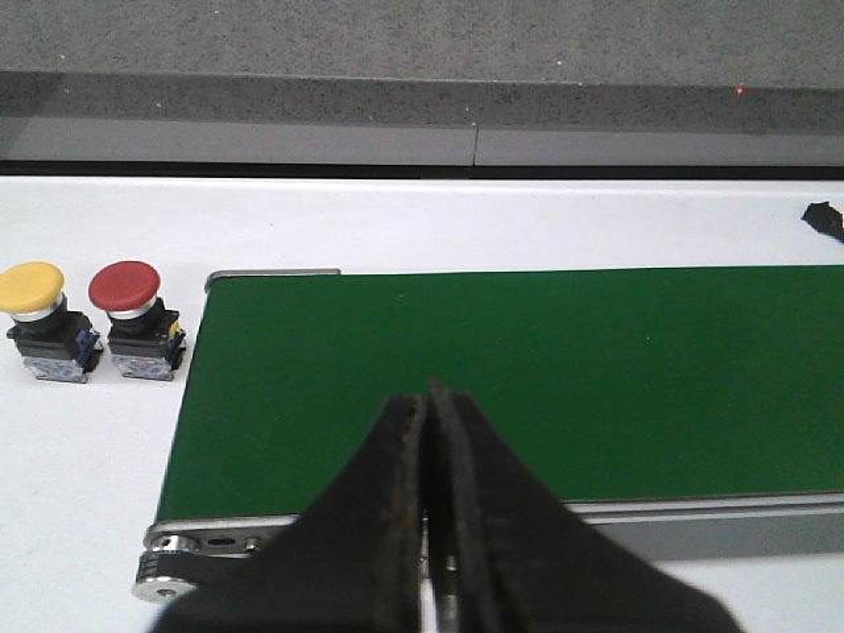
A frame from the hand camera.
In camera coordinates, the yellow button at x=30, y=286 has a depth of 0.371 m.
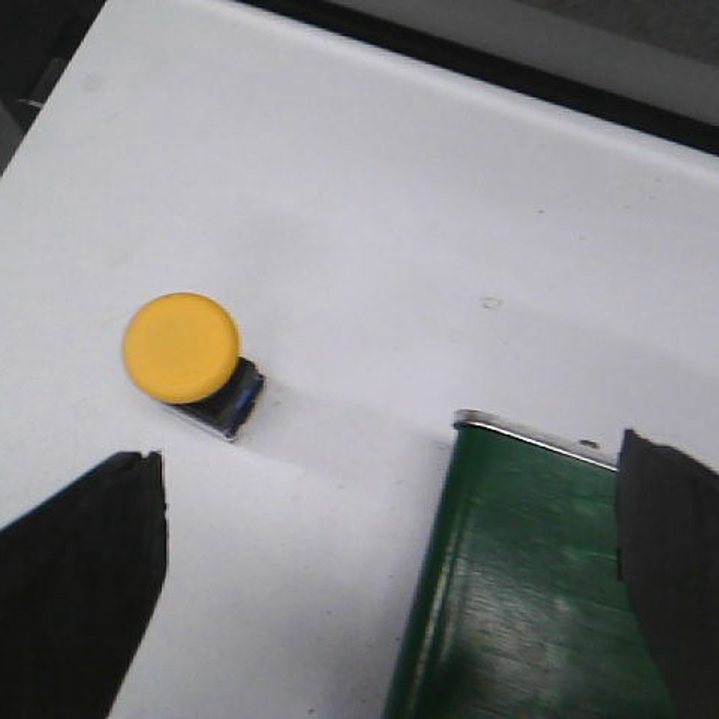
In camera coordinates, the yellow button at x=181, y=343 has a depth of 0.245 m.
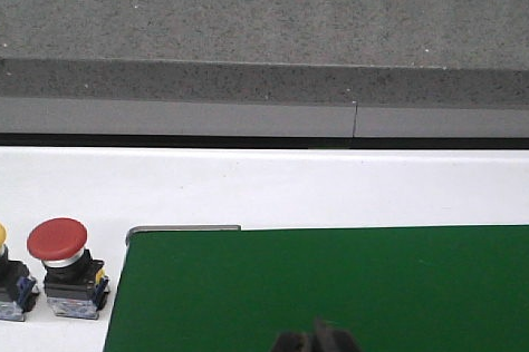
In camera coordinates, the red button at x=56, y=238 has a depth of 0.373 m.
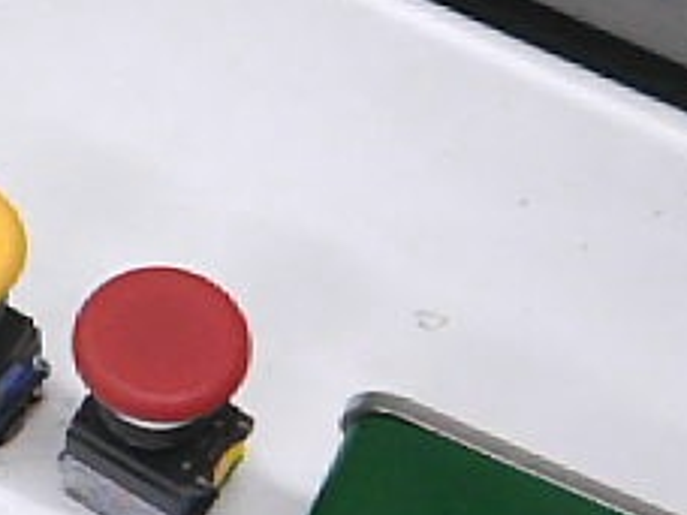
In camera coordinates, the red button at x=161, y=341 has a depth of 0.315 m.
